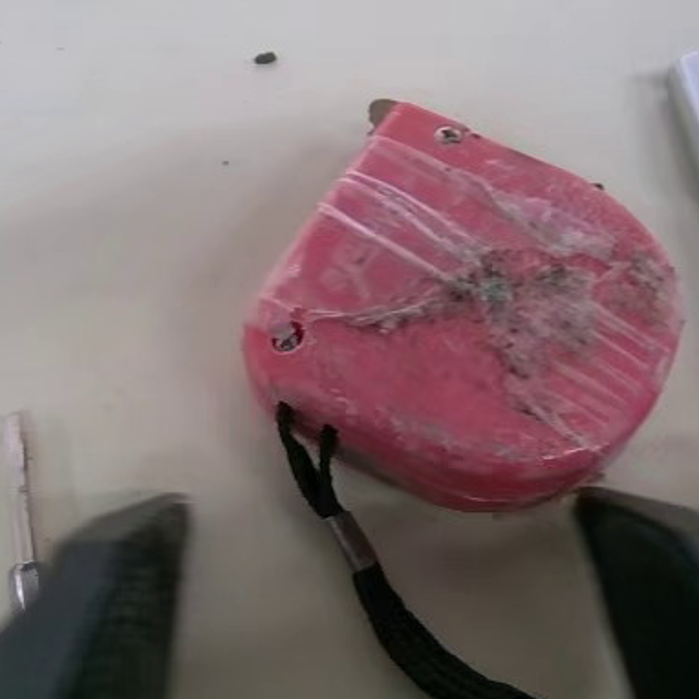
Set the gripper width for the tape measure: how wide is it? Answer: 56 mm.
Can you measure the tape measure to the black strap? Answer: 43 mm.
